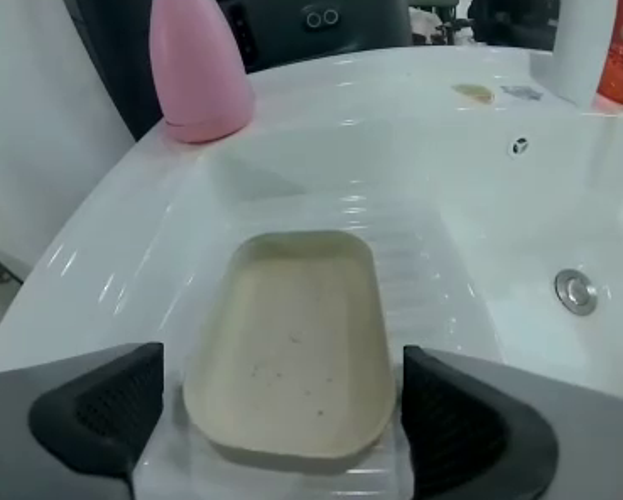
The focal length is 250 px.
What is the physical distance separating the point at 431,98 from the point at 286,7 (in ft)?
0.825

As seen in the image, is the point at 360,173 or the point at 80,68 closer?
the point at 360,173

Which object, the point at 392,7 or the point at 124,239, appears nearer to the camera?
the point at 124,239

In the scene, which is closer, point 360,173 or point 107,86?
point 360,173

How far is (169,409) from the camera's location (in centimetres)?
8.0

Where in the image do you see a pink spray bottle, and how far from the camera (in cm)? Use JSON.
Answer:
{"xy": [198, 24], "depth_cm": 13.6}

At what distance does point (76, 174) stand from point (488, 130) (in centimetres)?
43.4

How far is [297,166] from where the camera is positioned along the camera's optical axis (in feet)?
0.570

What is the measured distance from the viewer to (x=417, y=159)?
159mm

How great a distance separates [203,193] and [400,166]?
13.7 centimetres

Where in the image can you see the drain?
(571, 288)

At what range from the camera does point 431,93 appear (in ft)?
0.630

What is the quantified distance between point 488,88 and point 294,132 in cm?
19.0

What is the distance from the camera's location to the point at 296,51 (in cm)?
30.7

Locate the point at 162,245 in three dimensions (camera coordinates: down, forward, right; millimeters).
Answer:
(-1, 136, -87)

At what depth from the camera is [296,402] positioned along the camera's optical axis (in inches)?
3.21

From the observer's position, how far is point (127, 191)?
152 mm

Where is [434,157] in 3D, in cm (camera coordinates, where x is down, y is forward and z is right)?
(-6.0, 15.8, 8.3)

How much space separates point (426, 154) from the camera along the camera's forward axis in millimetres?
160
